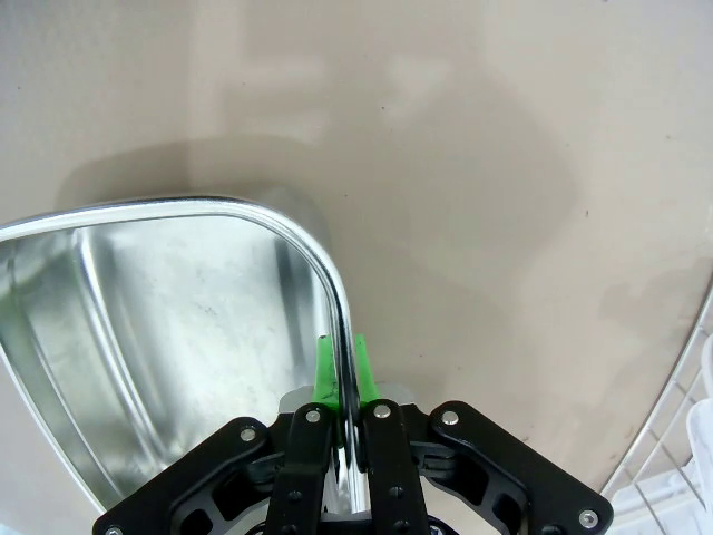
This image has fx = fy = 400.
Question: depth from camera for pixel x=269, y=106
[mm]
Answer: 125 mm

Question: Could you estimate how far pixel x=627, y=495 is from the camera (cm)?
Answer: 20.8 cm

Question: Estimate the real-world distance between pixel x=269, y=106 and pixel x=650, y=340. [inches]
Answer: 8.0 in

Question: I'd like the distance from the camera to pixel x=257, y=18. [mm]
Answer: 112 mm

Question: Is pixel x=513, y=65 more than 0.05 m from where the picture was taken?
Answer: yes

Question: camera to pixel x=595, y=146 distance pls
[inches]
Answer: 5.1 in

